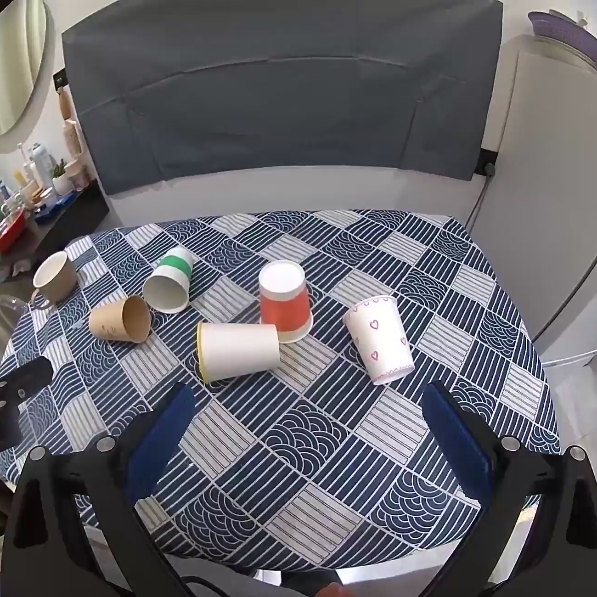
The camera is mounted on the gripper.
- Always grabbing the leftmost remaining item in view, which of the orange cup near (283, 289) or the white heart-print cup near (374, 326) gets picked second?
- The white heart-print cup
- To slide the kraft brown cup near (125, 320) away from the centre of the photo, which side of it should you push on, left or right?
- Right
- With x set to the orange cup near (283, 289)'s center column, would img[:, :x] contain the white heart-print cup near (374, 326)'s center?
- No
